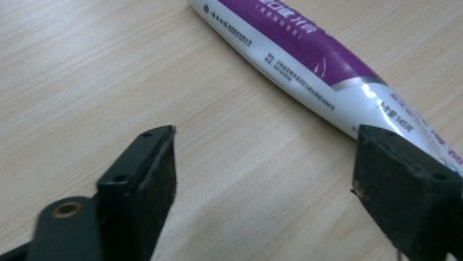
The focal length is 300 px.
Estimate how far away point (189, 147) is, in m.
0.14
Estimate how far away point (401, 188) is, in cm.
7.4
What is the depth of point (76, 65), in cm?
17.4
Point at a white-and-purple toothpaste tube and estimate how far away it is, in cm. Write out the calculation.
Location: (290, 50)
Endpoints: (311, 109), (353, 54)
Size in the image = sqrt((353 - 311)^2 + (109 - 54)^2) = 69 px
Real size: about 3.2 cm
Depth = focal length * real size / size in the image = 300 * 3.2 / 69 = 13.9 cm
